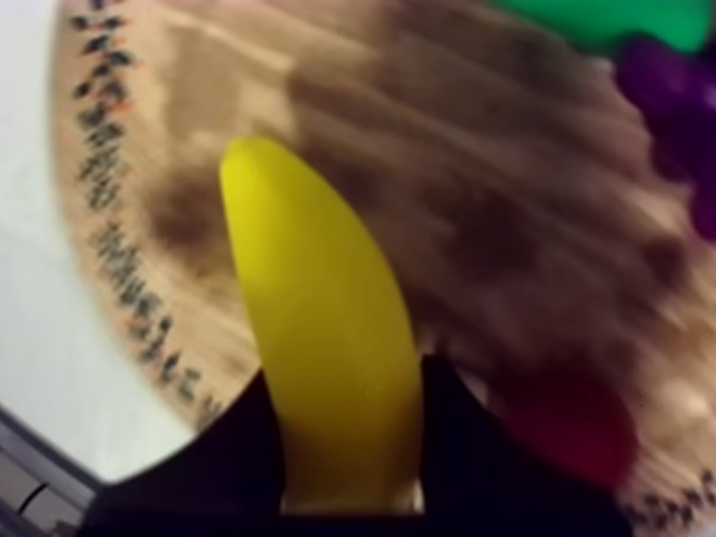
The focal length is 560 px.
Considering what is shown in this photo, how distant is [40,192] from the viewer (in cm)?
19.9

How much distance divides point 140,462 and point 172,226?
147 mm

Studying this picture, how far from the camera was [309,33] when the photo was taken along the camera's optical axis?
0.142m

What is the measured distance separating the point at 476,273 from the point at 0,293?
226 mm

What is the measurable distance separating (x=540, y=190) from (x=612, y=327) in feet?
0.165

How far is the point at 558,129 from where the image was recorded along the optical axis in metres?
0.137

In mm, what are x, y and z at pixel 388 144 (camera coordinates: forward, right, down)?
(152, 8, -34)

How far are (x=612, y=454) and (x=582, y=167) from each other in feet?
0.267

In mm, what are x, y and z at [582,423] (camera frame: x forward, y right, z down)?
(141, 62, 43)

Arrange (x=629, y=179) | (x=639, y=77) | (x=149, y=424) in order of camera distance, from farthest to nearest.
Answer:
(x=149, y=424), (x=629, y=179), (x=639, y=77)

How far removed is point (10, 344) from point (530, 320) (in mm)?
254

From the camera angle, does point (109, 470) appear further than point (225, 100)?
Yes

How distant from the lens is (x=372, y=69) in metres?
0.143

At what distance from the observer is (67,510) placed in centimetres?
31.0

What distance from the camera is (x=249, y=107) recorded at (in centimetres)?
15.6

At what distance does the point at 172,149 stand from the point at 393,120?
0.071m

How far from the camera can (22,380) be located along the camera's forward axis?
0.262m

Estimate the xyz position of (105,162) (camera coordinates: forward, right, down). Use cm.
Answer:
(17.1, -8.5, -3.6)

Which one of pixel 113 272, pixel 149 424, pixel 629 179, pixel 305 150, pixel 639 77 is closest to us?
pixel 639 77

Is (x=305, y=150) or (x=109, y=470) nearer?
(x=305, y=150)

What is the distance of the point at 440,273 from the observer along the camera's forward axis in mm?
165

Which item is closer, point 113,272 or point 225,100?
point 225,100

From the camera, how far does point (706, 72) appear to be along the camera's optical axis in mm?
85
